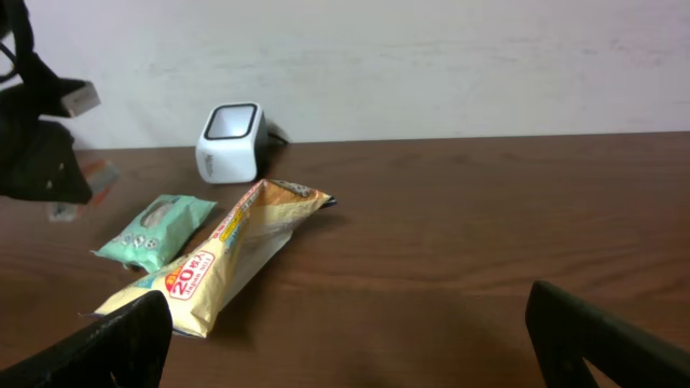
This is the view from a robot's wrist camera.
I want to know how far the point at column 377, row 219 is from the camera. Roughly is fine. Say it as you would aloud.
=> Four hundred thirteen millimetres.
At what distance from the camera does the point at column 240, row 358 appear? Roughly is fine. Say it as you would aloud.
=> Two hundred seventy-two millimetres.
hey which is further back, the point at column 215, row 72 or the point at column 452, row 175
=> The point at column 215, row 72.
